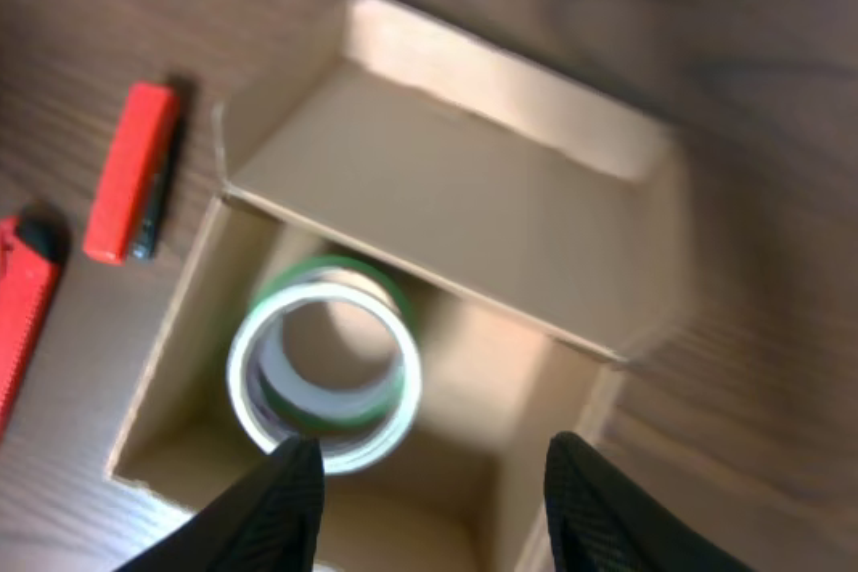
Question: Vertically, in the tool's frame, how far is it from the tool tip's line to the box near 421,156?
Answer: 0.016 m up

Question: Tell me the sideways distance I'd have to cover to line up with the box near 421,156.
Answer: 0.007 m left

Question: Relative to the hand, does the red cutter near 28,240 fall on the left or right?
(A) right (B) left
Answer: (B)

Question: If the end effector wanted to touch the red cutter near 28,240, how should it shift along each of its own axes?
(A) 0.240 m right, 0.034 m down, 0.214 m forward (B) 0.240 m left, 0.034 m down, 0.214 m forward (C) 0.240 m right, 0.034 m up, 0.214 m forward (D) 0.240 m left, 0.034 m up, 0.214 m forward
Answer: (B)

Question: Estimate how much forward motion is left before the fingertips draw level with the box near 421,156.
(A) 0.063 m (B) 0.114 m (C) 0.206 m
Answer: (C)

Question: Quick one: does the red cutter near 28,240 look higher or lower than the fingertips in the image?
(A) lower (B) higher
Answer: (B)

